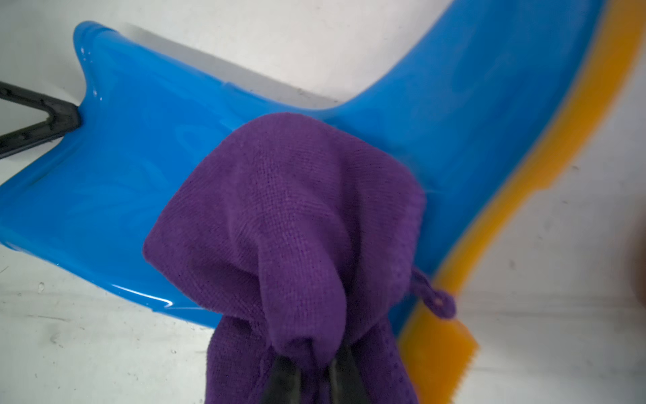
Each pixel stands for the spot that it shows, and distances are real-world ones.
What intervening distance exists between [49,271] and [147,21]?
196mm

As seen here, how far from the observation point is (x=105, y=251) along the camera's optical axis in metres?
0.153

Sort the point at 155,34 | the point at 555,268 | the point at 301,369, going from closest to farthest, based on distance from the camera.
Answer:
the point at 301,369
the point at 555,268
the point at 155,34

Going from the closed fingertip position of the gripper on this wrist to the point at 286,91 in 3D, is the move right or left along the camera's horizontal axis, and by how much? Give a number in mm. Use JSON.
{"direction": "left", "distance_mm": 26}

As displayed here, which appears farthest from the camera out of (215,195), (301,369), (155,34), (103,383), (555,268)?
(155,34)

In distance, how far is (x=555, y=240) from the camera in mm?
141

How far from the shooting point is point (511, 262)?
0.466ft

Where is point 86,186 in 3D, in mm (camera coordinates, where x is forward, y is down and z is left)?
(153, -9, 156)

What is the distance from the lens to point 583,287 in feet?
0.451

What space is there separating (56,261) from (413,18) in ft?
0.984

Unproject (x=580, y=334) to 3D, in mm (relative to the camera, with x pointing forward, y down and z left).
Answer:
(135, 74, -159)

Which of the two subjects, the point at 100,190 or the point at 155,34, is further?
the point at 155,34

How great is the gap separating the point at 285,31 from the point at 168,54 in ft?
0.305

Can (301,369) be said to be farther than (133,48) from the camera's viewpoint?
No

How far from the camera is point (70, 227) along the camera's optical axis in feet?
0.505

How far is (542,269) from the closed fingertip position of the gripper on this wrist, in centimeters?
14.4

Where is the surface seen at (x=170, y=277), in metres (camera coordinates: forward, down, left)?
(0.090, 0.028, 0.058)

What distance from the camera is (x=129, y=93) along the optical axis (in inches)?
5.93

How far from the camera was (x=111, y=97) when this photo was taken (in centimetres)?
15.4

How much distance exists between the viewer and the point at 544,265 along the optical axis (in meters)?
0.140

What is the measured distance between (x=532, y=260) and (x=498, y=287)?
0.085 ft

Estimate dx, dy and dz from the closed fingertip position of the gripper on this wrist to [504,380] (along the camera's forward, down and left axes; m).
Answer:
(0.042, 0.050, -0.110)

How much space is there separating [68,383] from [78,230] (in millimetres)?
105

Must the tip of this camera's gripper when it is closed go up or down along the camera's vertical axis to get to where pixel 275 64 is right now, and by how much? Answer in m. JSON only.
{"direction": "up", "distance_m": 0.145}

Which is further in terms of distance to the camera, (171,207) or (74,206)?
(74,206)

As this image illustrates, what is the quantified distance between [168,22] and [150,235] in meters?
0.176

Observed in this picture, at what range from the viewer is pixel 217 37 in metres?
0.174
